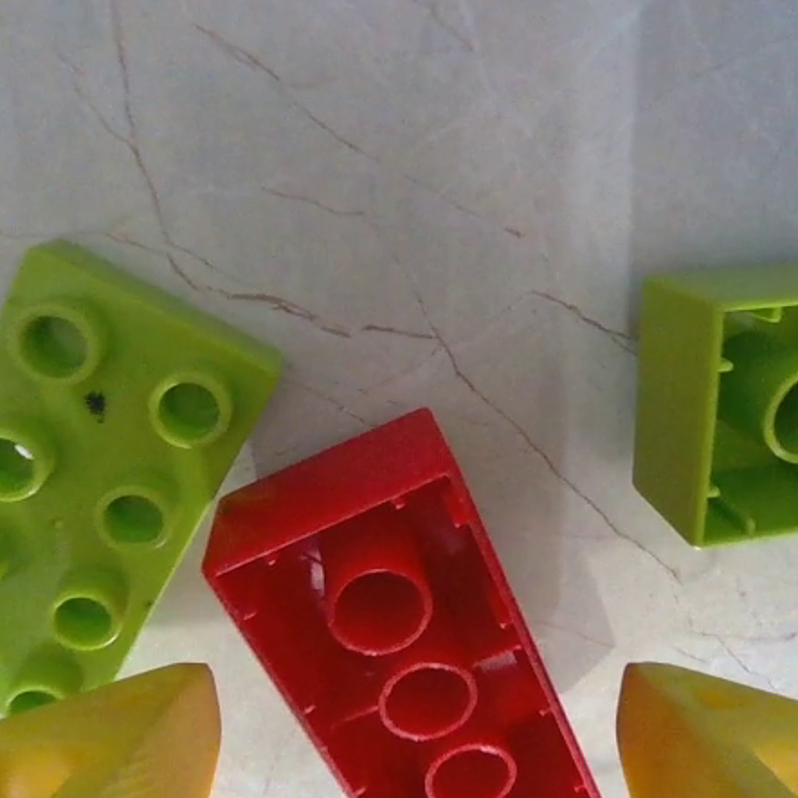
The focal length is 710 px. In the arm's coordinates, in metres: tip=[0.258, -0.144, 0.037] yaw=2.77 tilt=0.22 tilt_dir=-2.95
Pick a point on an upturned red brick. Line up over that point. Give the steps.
Upturned red brick: at (386, 604)
Going straight down, the gripper lands at: (416, 699)
Offset right in the image ~ -0.003 m
Offset up in the image ~ 0.014 m
Image right, in the arm's axes = (cos(yaw), sin(yaw)) = (cos(2.77), sin(2.77)) = (-0.932, 0.363)
Image up, in the arm's axes = (-sin(yaw), cos(yaw)) = (-0.363, -0.932)
Move = offset right * image right + offset up * image up = -0.003 * (-0.932, 0.363) + 0.014 * (-0.363, -0.932) = (-0.002, -0.014) m
Goal = tip + move = (0.258, -0.144) + (-0.002, -0.014) = (0.256, -0.158) m
Distance to move = sqrt((-0.002)**2 + (-0.014)**2) = 0.014 m
Lined up to begin with (within 0.02 m)? 0.014 < 0.02, so yes
